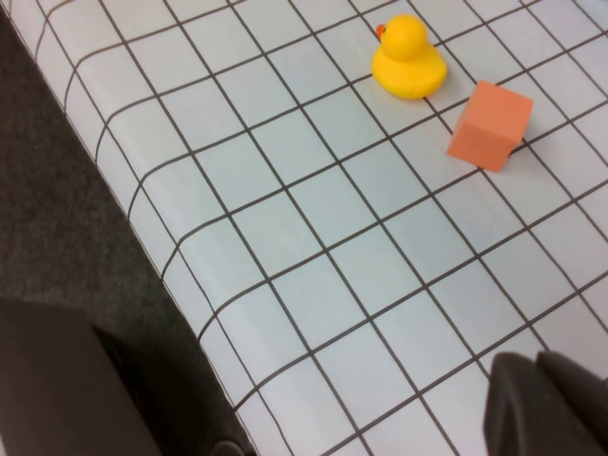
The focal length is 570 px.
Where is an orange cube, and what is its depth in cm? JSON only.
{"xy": [490, 127], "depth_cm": 35.1}
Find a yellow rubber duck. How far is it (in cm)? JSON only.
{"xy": [408, 66], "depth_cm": 38.1}
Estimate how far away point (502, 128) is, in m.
0.351
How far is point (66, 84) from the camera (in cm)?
40.4
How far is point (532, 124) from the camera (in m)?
0.400
